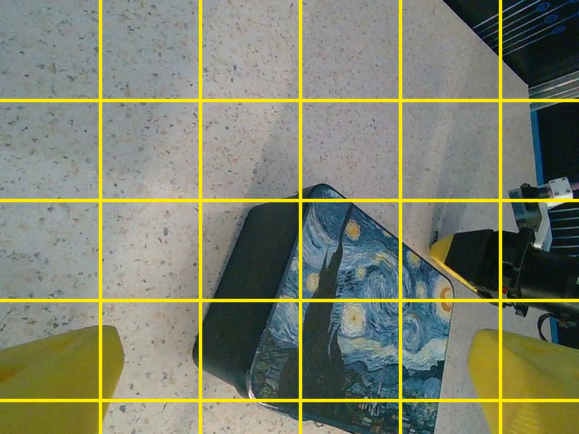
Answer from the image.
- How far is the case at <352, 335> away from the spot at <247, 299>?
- approximately 6.9 cm
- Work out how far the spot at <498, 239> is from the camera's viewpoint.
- approximately 35.1 cm
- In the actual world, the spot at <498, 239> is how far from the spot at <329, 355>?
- approximately 24.6 cm
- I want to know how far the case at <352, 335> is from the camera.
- approximately 21.6 cm
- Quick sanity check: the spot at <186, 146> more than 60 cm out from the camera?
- no
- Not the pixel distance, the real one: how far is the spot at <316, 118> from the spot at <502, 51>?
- approximately 54.3 cm
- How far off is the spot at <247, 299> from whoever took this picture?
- approximately 20.5 cm
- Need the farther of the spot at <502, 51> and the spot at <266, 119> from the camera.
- the spot at <502, 51>
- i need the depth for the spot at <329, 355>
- approximately 20.2 cm
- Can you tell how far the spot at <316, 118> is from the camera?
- approximately 32.7 cm
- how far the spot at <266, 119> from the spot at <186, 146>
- approximately 7.7 cm
